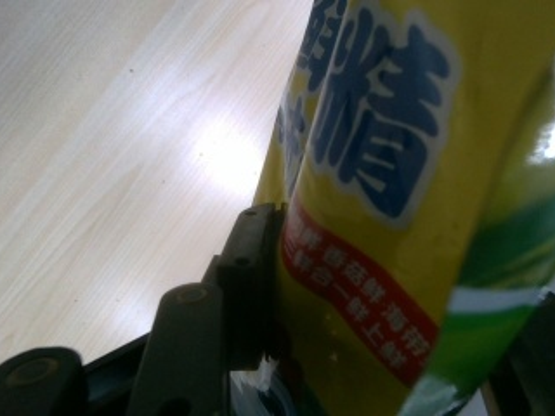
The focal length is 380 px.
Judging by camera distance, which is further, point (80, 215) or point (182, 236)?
point (182, 236)

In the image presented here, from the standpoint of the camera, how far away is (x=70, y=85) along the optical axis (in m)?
0.21

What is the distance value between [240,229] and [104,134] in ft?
0.63

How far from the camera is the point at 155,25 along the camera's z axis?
0.23 meters

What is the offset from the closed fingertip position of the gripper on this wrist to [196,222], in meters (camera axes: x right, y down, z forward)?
(-0.104, 0.010, 0.311)

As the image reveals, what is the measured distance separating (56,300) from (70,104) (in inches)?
7.24

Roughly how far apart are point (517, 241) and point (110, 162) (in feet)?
0.88

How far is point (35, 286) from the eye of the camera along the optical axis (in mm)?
288

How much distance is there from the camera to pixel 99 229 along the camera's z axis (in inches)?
12.12

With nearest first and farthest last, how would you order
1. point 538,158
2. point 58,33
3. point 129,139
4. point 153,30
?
point 538,158
point 58,33
point 153,30
point 129,139

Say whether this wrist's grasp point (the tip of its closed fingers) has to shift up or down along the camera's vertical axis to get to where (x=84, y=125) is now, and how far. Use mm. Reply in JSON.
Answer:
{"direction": "up", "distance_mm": 55}

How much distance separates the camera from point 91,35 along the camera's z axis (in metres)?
0.20

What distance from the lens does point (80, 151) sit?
0.792 feet

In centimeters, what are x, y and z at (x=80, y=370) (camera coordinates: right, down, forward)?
(-3.1, 2.6, 6.2)

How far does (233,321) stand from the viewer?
3.15 inches

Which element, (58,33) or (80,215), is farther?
(80,215)

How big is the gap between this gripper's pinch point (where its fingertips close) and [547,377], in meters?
0.07

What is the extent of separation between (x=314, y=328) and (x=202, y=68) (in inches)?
10.03

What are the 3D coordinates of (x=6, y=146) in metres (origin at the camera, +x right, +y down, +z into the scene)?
(-0.138, -0.031, 0.201)

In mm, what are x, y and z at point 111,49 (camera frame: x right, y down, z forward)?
(-91, -87, 213)

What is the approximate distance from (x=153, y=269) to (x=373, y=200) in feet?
1.29

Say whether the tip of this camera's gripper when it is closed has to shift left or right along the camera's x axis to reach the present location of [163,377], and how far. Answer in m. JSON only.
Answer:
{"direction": "left", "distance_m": 0.033}

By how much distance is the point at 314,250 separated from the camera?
6.8cm

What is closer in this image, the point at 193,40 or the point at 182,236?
the point at 193,40

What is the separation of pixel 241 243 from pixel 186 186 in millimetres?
296

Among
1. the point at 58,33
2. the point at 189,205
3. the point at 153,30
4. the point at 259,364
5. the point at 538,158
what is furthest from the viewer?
the point at 189,205

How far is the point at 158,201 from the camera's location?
35.1 cm
